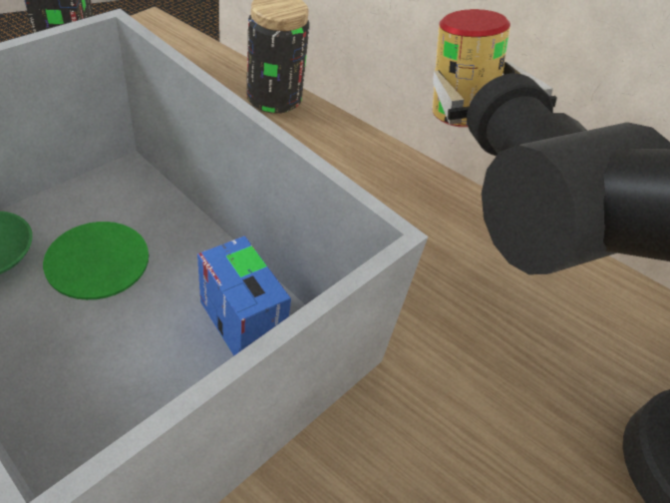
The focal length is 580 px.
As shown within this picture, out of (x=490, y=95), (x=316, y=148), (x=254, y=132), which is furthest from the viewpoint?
(x=316, y=148)

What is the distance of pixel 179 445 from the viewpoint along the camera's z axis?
31.7 cm

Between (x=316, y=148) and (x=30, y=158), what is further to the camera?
(x=316, y=148)

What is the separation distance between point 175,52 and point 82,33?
99 mm

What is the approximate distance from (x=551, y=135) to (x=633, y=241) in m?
0.11

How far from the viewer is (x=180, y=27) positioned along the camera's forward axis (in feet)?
2.93

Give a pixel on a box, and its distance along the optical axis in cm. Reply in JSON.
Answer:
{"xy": [240, 293], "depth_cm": 47.4}

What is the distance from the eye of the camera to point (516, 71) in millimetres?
630

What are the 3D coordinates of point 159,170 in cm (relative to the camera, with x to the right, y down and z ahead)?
(-20.5, -9.5, 66.3)

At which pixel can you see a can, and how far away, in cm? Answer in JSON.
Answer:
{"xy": [470, 53], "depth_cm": 61.0}

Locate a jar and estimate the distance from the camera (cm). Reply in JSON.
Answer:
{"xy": [276, 54], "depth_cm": 70.4}

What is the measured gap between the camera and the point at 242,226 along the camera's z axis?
0.58 metres

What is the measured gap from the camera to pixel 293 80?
0.74 meters

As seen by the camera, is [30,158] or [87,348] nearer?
[87,348]

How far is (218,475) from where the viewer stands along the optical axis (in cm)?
39.7

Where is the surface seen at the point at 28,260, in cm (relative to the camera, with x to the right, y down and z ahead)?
(-30.2, 0.9, 55.5)

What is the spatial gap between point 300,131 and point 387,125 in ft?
0.86

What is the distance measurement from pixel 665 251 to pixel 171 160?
1.546 feet

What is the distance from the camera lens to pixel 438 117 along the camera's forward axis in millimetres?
678

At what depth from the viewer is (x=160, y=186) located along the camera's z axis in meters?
0.65
